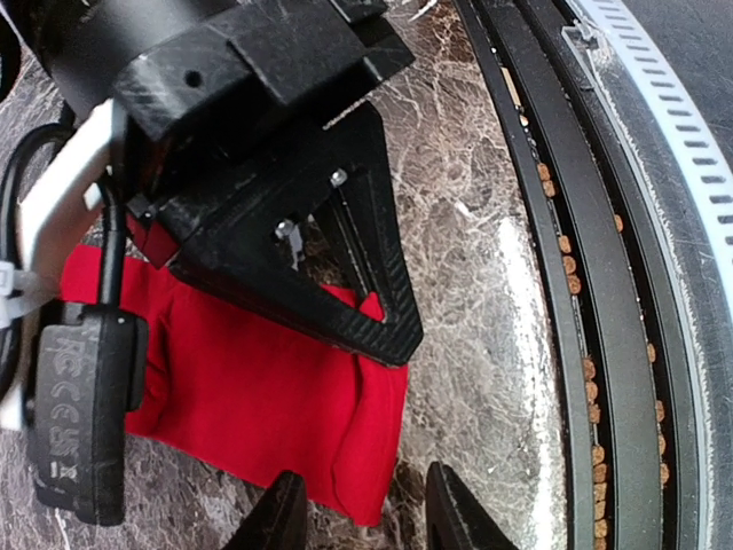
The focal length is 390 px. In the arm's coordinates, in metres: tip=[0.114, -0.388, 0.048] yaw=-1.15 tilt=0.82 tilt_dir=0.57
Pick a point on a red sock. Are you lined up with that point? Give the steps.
Red sock: at (250, 395)
Going straight down, the gripper lands at: (379, 469)
Offset right in the image ≈ -0.049 m
Offset up in the image ≈ 0.026 m
Image right, in the arm's axes = (cos(yaw), sin(yaw)) = (cos(-1.15), sin(-1.15)) = (0.408, -0.913)
Image up, in the arm's axes = (-sin(yaw), cos(yaw)) = (0.913, 0.408)
Move = offset right · image right + offset up · image up = -0.049 · (0.408, -0.913) + 0.026 · (0.913, 0.408) = (0.004, 0.055) m
New position = tip + move = (0.114, -0.388) + (0.004, 0.055) = (0.118, -0.333) m
Distance to move = √(0.004² + 0.055²) = 0.055 m
Lined up (within 0.02 m)? 0.055 ≥ 0.02, so no
